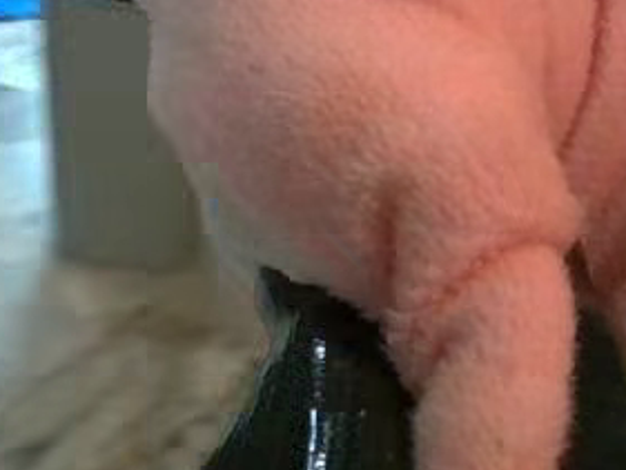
How far is it from the pink fabric near [497, 444] over to point [468, 3]? Give it in cm. Round it. Just the number.
4
how far between point [275, 34] and point [468, 333]
Give it in cm. Round it. Just the number.
3
the pink fabric near [497, 444] or point [555, 50] nearer to camera
pink fabric near [497, 444]
I want to know how far point [364, 177] is from the camera. Give it in cm. Round it. Just the number.
7
From the camera's point of view, is point [477, 30] more than 20 centimetres away?
No.
If I'm looking through this camera, how far away is point [468, 3]? Give it in cm. Round it. Just the number.
8
